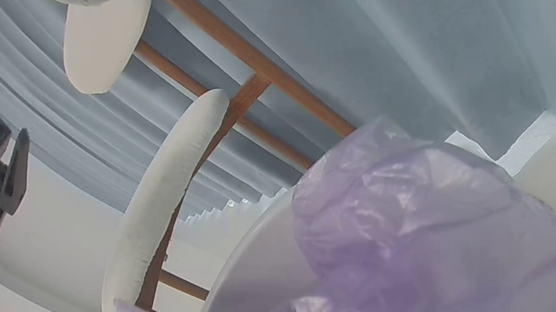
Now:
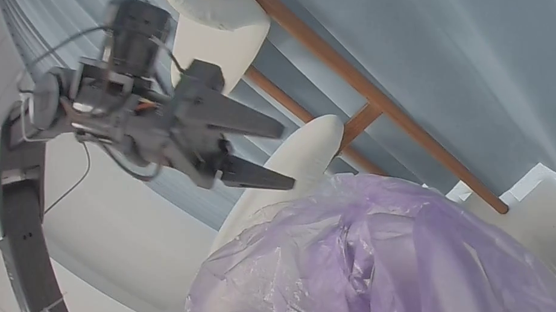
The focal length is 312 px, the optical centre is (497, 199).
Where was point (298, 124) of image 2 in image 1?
[191, 99]
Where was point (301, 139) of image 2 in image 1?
[190, 119]
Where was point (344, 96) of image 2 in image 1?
[233, 66]
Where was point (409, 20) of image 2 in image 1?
out of view
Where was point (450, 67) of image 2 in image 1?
[348, 28]
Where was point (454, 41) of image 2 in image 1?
out of view
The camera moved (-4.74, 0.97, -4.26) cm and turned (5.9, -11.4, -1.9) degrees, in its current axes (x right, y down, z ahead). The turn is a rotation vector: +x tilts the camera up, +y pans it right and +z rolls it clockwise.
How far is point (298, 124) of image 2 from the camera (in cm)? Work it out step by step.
Same point in image 1: (191, 99)
Lens distortion: too large to triangulate
Estimated depth ≈ 70.4 cm
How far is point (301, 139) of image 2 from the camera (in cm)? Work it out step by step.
Same point in image 1: (190, 119)
Lens distortion: too large to triangulate
Estimated depth ≈ 49.7 cm
